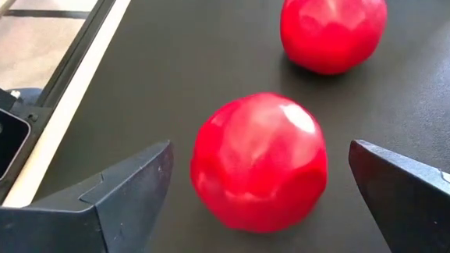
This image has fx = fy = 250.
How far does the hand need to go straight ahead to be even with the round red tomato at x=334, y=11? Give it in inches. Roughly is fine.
Roughly 3 inches
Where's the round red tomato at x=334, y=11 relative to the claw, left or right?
Right
